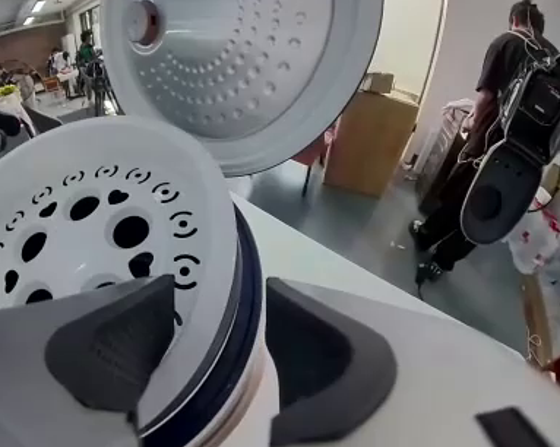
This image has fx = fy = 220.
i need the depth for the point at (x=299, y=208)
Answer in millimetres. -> 1663 millimetres
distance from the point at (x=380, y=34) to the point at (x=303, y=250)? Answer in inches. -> 107.0 inches
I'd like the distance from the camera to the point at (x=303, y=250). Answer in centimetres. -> 42.2 centimetres
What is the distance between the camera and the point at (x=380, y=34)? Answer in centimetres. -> 185.5 centimetres
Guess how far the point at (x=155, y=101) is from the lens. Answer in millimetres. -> 169 millimetres
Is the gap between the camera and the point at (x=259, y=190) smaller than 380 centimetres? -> Yep
